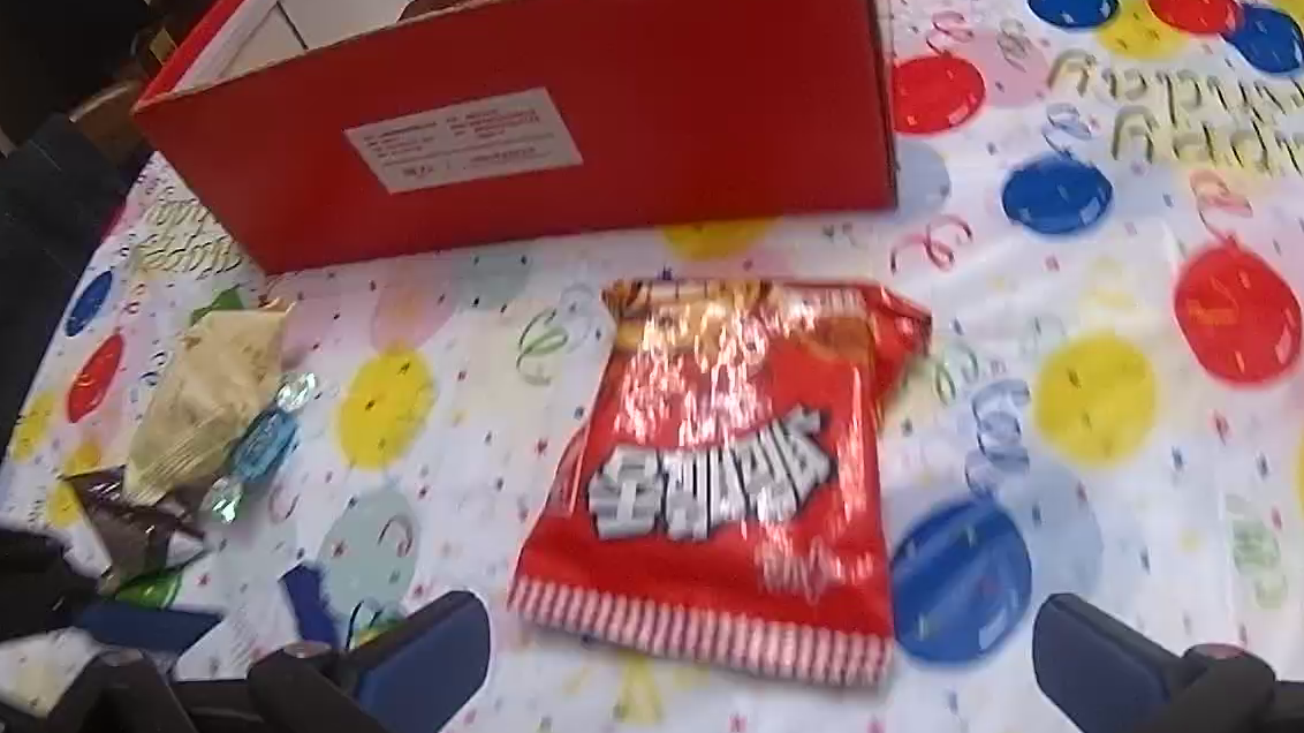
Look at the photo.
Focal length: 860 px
Measured lengthwise in real life, which is shorter, the red box at column 722, row 87 or the red snack packet at column 710, row 523?
The red snack packet

Relative to the red box at column 722, row 87, where is the beige packet at column 217, row 383 along the camera's left/right, up/down and forward/back axes? Measure in meters. Roughly is fine.
Left by 0.18 m, down by 0.09 m, forward by 0.02 m

To reach the red snack packet at column 710, row 523 in this image, which way should the red box at column 722, row 87 go vertically?
Down

